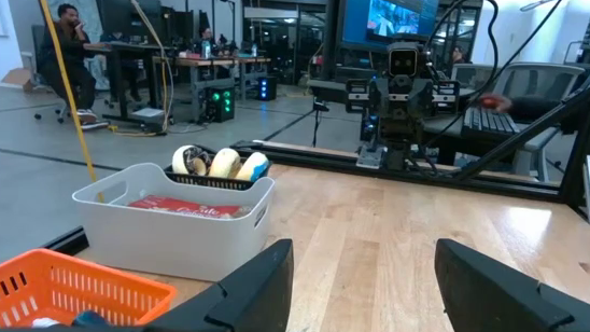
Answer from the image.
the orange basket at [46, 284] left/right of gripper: Left.
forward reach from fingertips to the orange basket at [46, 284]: 16.6 centimetres.
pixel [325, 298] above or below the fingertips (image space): Below.
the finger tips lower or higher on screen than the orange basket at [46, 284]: Higher.
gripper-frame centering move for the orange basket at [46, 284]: 26.8 centimetres to the left; 13.1 centimetres down.
